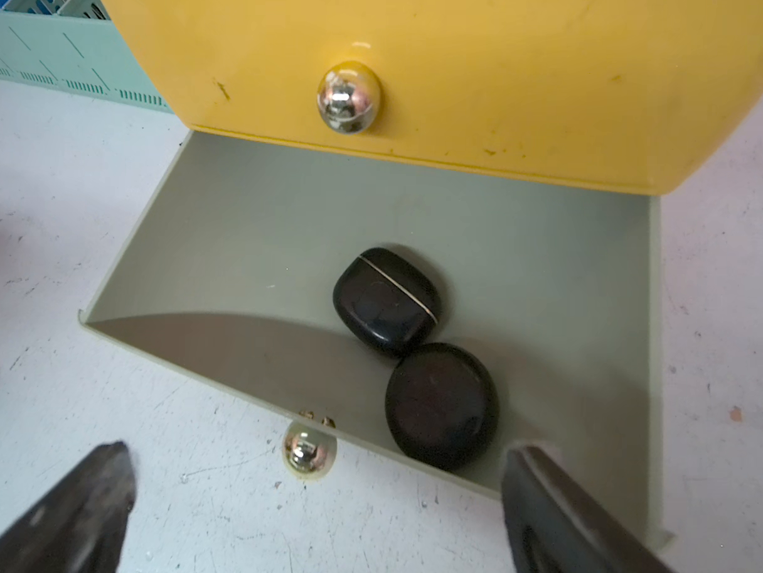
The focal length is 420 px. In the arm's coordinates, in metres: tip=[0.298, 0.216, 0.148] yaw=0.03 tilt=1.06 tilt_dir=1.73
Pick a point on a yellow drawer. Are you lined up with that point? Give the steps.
Yellow drawer: pixel (581, 70)
Going straight down, the gripper lands at: (391, 501)
Offset right in the image: about 0.077 m
Offset up in the image: about 0.093 m
Image right, in the arm's axes = (cos(yaw), sin(yaw)) = (cos(0.03), sin(0.03)) = (1.000, 0.030)
Image up, in the arm's axes = (-sin(yaw), cos(yaw)) = (-0.030, 1.000)
Move = offset right * image right + offset up * image up = 0.077 * (1.000, 0.030) + 0.093 * (-0.030, 1.000) = (0.074, 0.095) m
Goal = tip + move = (0.298, 0.216) + (0.074, 0.095) = (0.372, 0.311) m
Distance to move = sqrt(0.074^2 + 0.095^2) = 0.120 m
Lined up (within 0.02 m)? 0.120 >= 0.02, so no
